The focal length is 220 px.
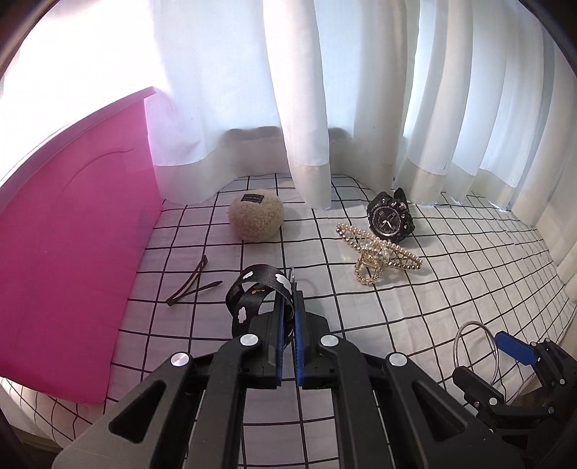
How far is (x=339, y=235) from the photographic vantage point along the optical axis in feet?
0.87

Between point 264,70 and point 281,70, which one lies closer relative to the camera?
point 281,70

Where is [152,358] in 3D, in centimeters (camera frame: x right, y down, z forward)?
(-12.7, 10.8, 15.4)

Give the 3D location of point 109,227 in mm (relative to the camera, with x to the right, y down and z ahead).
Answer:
(-172, -13, 160)

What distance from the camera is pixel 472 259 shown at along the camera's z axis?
9.87 inches

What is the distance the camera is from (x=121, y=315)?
173mm

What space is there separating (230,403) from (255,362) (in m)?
0.02

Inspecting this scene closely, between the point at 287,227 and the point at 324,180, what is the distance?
77mm

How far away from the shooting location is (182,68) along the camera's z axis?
7.36 inches

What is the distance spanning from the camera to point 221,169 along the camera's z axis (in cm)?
32.8

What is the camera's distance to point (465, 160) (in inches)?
11.89

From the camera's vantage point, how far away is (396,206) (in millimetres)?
239

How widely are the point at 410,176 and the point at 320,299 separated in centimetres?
25.4

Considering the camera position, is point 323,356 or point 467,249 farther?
point 467,249

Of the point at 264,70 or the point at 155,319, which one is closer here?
the point at 155,319

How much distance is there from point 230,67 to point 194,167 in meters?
0.16

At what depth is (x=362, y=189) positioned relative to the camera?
352 mm
